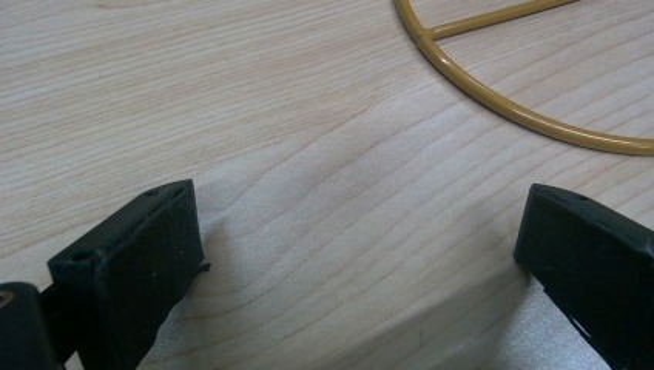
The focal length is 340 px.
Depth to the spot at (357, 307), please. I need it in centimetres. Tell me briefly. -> The spot at (357, 307) lies at roughly 10.8 cm from the camera.
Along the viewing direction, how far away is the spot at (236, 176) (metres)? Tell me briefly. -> In camera coordinates, the spot at (236, 176) has a depth of 0.125 m.
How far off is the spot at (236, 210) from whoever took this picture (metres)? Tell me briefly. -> The spot at (236, 210) sits 0.117 m from the camera.
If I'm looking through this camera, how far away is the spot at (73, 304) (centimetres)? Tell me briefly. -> The camera is separated from the spot at (73, 304) by 5.5 cm.
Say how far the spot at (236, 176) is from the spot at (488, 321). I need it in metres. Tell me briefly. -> The estimated distance from the spot at (488, 321) to the spot at (236, 176) is 0.098 m.
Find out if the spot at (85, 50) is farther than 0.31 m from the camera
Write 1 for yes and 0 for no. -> 0
